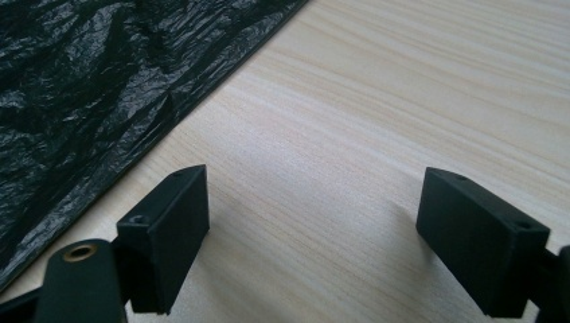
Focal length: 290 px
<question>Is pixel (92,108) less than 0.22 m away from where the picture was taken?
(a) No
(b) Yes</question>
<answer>b</answer>
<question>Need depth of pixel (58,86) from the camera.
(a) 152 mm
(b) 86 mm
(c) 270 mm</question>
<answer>a</answer>
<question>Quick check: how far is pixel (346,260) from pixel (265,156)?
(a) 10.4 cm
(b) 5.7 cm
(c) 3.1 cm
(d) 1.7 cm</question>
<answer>b</answer>
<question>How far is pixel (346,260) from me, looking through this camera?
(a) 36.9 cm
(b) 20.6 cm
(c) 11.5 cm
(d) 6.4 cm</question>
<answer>c</answer>
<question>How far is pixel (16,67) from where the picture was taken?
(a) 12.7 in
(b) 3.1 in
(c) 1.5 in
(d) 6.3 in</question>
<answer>d</answer>
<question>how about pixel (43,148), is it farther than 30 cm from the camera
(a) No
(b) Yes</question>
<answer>a</answer>
